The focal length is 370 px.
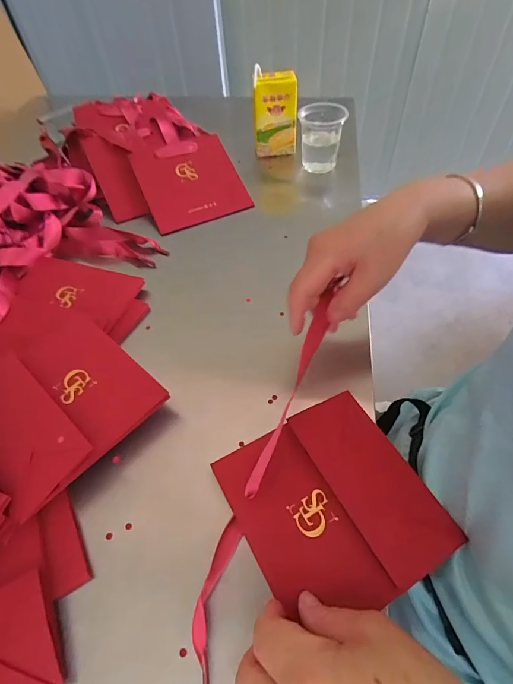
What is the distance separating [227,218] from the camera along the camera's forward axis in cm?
51.9

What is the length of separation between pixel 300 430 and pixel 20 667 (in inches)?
9.22

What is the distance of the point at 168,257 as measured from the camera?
0.475 m

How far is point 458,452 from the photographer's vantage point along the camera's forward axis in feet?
0.872

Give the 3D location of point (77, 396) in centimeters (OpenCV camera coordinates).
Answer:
(-15.6, 4.7, 32.1)

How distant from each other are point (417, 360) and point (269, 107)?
104.4 centimetres

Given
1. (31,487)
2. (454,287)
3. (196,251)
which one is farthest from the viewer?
(454,287)

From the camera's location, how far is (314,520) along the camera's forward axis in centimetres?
27.2

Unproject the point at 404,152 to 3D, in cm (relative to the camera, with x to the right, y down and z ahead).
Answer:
(18.5, -23.7, 46.0)

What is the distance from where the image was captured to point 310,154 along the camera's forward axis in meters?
0.579

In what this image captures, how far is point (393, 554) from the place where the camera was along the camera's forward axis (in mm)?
253

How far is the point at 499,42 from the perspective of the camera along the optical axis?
38.3 cm

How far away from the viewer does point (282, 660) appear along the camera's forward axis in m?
0.179

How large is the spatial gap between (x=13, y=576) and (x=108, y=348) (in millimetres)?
184

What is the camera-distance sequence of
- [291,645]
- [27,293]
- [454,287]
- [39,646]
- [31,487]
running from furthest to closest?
[454,287] → [27,293] → [31,487] → [39,646] → [291,645]

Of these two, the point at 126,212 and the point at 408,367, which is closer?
the point at 126,212

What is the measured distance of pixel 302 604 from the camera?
0.232 meters

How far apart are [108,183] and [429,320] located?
1.163 meters

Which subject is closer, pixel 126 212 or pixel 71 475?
pixel 71 475

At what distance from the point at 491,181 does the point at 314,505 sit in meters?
0.311

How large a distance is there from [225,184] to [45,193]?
24.3cm

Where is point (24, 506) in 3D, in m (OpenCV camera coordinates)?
(-0.170, 0.121, 0.269)
